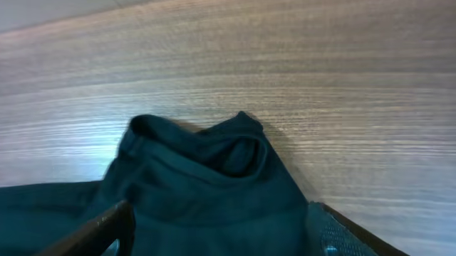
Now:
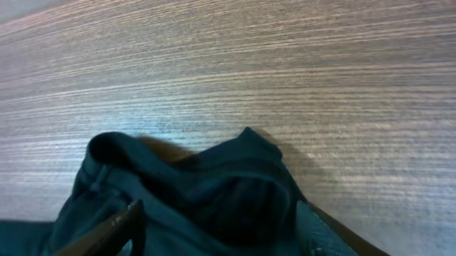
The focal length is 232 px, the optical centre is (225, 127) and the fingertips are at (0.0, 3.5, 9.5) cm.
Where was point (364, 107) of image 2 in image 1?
[313, 99]
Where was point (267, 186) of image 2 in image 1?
[254, 142]
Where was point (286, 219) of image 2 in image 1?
[266, 161]
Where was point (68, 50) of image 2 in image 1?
[99, 53]
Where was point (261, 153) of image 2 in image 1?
[251, 126]
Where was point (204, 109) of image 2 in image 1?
[210, 99]
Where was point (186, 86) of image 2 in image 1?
[196, 83]
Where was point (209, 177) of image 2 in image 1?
[217, 139]
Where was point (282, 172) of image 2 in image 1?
[262, 138]
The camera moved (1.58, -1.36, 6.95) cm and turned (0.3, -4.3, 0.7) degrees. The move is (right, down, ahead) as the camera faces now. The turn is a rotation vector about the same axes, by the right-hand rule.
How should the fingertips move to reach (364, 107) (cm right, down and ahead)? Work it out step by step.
Match in image 1: (313, 99)
Lens distortion: small
With the camera's turn undone = (313, 99) rotated by (-0.3, 4.3, -0.7) degrees = (333, 98)
Disparity in x = 333 − 364 = -31 px
Pixels from centre = 333 − 225 = 108 px
Depth = (focal length × move right − pixels from centre × move ahead) ÷ disparity = (232 × 1.58 − 108 × 6.95) ÷ (-31) = (366.56 − 750.6) ÷ (-31) = -384.04 ÷ (-31) = 12.4 cm
Right of the camera = (x − centre x) × depth ÷ focal length = (364 − 225) × 12.4 ÷ 232 = 7.4 cm
Down from the camera = (y − centre y) × depth ÷ focal length = (107 − 127) × 12.4 ÷ 232 = -1.1 cm
From the fingertips = (right, down, depth) − fingertips = (7.4, -1.1, 12.4) − (0.0, 3.5, 9.5) = (7.4, -4.6, 2.9) cm
Is that point where the fingertips would close? no
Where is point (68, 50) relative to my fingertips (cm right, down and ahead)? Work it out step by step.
Match in image 1: (99, 53)
Lens distortion: small
With the camera's turn undone = (99, 53) rotated by (-0.3, 4.3, -0.7) degrees = (120, 58)
Disparity in x = 120 − 68 = 52 px
Pixels from centre = 120 − 225 = -105 px
Depth = (focal length × move right − pixels from centre × move ahead) ÷ disparity = (232 × 1.58 − (-105) × 6.95) ÷ 52 = (366.56 − (-729.75)) ÷ 52 = 1096.31 ÷ 52 = 21.1 cm
Right of the camera ≈ -14.5 cm
Down from the camera ≈ -7.2 cm
From the fingertips = (right, down, depth) − fingertips = (-14.5, -7.2, 21.1) − (0.0, 3.5, 9.5) = (-14.5, -10.7, 11.6) cm
Is that point where the fingertips would close? no
